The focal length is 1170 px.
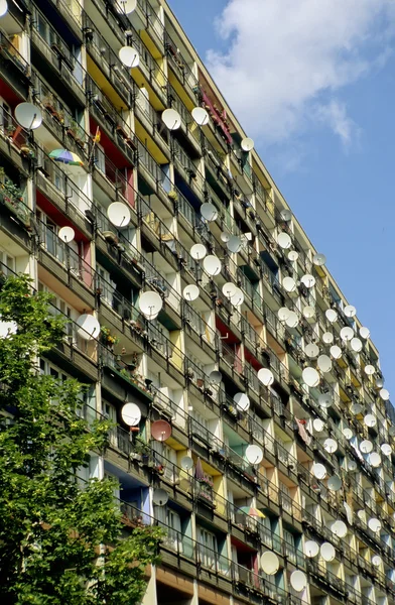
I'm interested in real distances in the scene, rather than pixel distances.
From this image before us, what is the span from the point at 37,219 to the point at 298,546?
29611mm

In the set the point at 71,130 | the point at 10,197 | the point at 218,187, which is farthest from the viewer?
the point at 218,187

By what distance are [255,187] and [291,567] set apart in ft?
80.3

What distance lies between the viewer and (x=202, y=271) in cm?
5766

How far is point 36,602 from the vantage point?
25.3 meters

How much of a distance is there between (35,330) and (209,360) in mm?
26890

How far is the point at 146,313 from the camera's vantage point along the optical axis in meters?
47.0

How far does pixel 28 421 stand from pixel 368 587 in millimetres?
53881

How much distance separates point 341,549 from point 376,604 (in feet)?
26.7

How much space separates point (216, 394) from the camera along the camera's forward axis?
181ft

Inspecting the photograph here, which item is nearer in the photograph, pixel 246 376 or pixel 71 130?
pixel 71 130

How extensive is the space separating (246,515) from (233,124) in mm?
25822

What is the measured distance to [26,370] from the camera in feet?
92.4

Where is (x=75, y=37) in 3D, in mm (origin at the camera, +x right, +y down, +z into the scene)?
(-4880, -10542, 46812)

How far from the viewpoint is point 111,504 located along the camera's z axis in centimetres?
2800

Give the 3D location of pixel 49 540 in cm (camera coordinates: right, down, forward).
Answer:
(-334, 539, 2658)

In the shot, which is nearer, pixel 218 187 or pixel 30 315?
pixel 30 315

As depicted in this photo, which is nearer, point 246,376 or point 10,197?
point 10,197

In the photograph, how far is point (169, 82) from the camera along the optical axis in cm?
5953

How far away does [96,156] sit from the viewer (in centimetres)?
4731

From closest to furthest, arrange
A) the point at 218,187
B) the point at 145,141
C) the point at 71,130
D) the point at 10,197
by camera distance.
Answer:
the point at 10,197 → the point at 71,130 → the point at 145,141 → the point at 218,187

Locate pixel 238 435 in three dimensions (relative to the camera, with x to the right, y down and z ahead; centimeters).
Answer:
(198, 643, 5703)

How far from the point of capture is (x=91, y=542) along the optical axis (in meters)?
27.5
